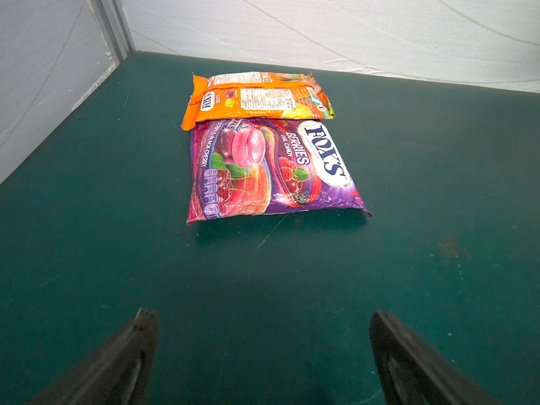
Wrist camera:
Along the approach axis only, how far from the fingertips to the orange packet seen at x=259, y=96?
Options: 0.22 m | 0.14 m
-> 0.22 m
Is the berry packet seen at x=269, y=168 higher or lower than the gripper's aim point in the wrist camera, and by what distance? Measure in metres. Round it.
-> 0.02 m up
If the end effector travels 0.2 m straight along where it's pointed, does it stop short of the berry packet seen at x=269, y=168?
Options: Yes | No
-> No
